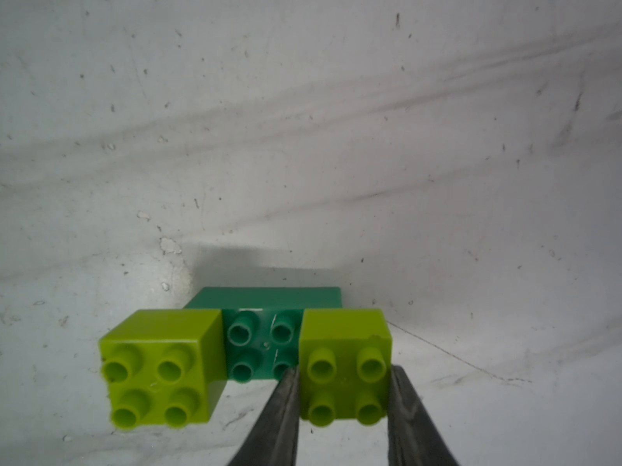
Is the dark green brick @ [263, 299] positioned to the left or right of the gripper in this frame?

left

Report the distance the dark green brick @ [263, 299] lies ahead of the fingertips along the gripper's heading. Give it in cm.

~2 centimetres

